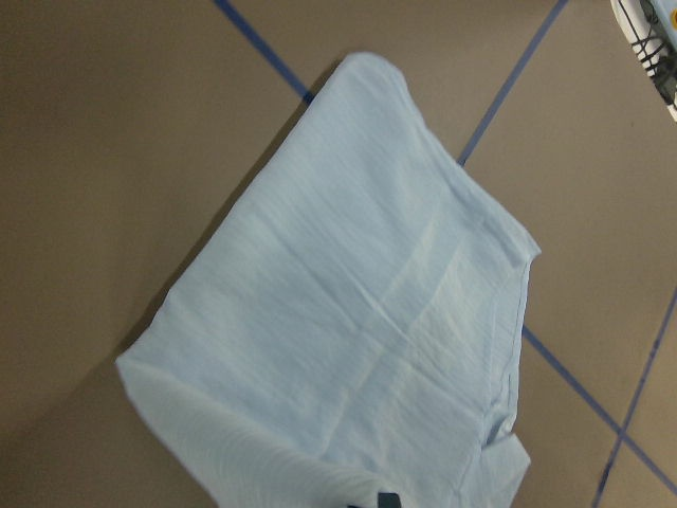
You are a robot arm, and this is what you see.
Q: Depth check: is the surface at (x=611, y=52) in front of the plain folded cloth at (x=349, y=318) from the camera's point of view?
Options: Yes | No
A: No
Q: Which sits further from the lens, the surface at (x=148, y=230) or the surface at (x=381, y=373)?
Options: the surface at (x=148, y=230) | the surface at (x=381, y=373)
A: the surface at (x=381, y=373)
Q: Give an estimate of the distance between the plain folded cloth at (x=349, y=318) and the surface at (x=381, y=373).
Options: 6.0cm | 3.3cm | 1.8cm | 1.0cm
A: 6.0cm
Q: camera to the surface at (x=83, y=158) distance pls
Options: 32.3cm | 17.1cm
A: 32.3cm
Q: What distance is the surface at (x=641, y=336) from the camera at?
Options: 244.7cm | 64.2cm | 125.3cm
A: 64.2cm
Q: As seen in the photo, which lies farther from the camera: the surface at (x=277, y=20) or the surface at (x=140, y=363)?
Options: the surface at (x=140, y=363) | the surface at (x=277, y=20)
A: the surface at (x=277, y=20)
